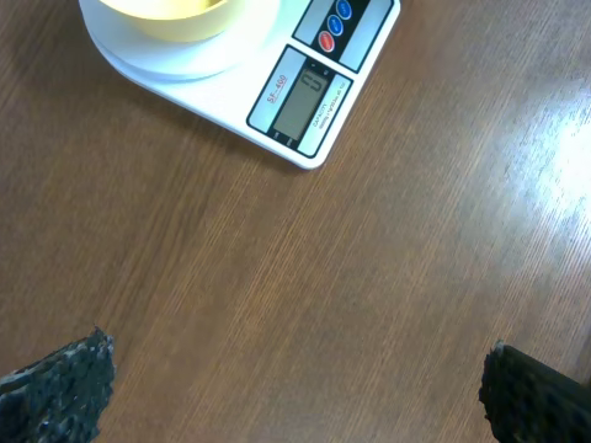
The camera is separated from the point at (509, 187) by 30.2 cm.
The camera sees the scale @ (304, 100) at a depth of 29.0 cm.
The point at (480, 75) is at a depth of 31.1 cm.
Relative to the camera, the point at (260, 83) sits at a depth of 28.7 cm.
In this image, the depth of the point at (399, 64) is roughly 31.2 cm.
